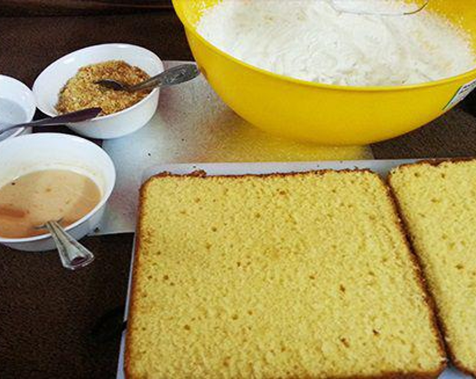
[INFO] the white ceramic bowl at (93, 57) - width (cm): 12
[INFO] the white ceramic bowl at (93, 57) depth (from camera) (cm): 74
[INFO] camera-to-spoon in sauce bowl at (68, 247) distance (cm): 58
